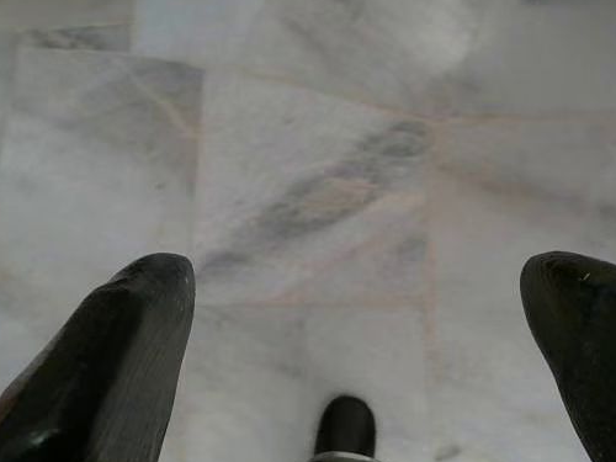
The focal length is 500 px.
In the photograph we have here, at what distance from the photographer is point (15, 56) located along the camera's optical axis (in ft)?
2.720

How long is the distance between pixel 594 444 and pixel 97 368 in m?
0.077

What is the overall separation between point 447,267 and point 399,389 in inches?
6.65

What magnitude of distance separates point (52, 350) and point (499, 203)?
26.91 inches

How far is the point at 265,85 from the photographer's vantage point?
741mm

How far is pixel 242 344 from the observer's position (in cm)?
66.0

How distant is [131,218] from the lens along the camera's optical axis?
0.716 metres

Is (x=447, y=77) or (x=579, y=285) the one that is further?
(x=447, y=77)

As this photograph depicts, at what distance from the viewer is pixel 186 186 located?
2.347 feet

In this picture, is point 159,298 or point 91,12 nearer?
point 159,298

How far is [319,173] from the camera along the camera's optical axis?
0.702m

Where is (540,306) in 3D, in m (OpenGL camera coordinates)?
(0.043, -0.014, -0.095)

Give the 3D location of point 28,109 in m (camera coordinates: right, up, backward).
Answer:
(-0.461, 0.201, -0.802)

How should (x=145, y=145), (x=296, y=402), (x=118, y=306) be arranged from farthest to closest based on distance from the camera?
1. (x=145, y=145)
2. (x=296, y=402)
3. (x=118, y=306)

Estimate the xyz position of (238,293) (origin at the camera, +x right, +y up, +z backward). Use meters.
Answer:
(-0.096, -0.085, -0.674)

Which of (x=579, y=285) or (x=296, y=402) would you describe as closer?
(x=579, y=285)

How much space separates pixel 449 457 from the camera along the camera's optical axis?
2.025 ft

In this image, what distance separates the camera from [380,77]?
2.407ft

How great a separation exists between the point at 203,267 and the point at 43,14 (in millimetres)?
548

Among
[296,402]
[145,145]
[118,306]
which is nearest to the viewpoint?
[118,306]

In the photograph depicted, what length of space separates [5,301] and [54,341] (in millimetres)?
777

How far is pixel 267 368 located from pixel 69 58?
1.982ft

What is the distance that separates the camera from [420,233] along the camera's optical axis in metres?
0.678
